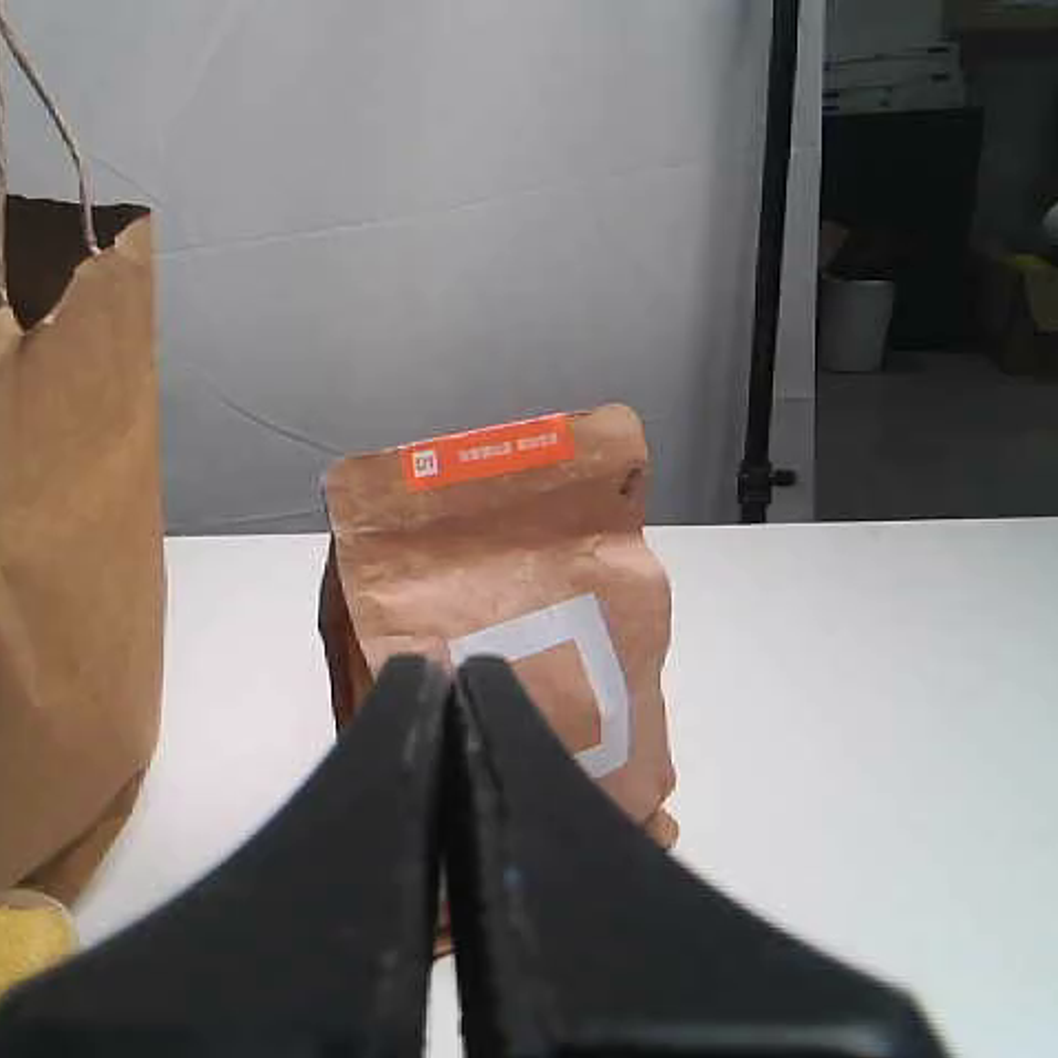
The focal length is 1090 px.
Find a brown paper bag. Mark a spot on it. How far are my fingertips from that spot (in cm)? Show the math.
Where the fingertips would meet: pixel (444, 791), depth ≈ 12.0 cm
Brown paper bag: pixel (484, 542), depth ≈ 37.9 cm
Ahead = object depth - fingertip depth = 37.9 - 12.0 = 25.9 cm
Right of the fingertips ≈ 1.7 cm
Down from the fingertips ≈ -1.4 cm
Distance = √(ahead² + right² + down²) = √(25.9² + 1.7² + (-1.4)²) = 26.0 cm
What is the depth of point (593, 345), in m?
0.919
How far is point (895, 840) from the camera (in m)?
0.425
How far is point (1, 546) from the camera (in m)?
0.309
